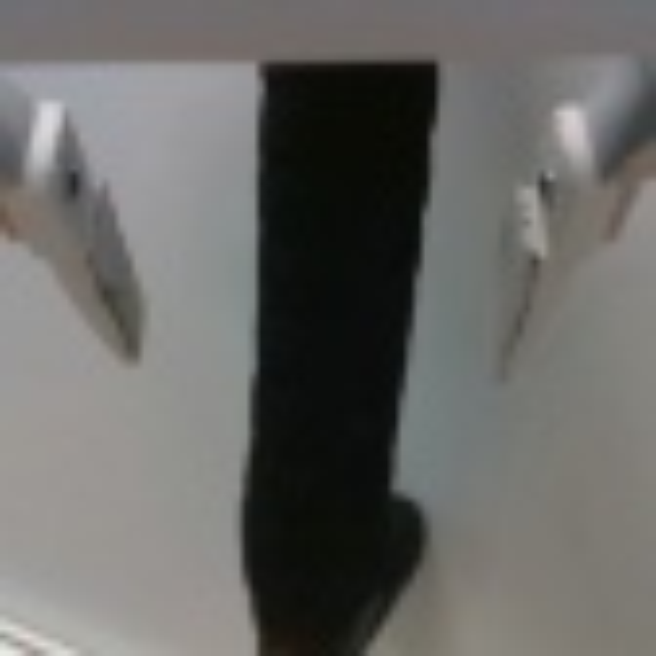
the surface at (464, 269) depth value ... 21.2 cm
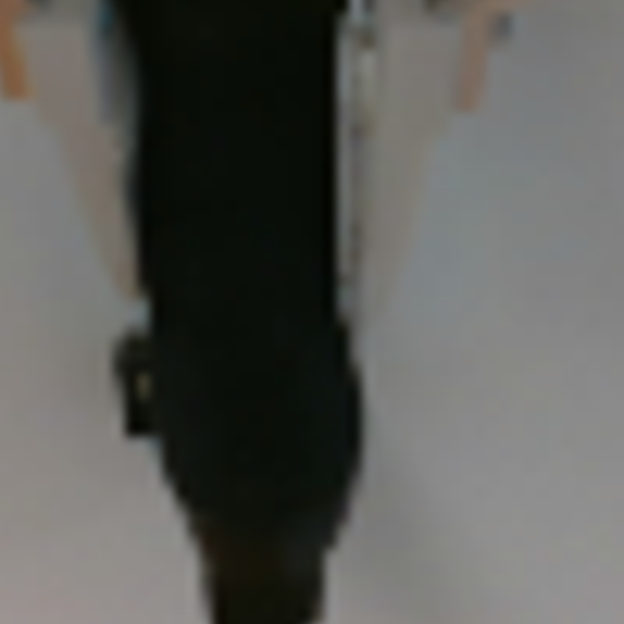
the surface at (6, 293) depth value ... 32.5 cm
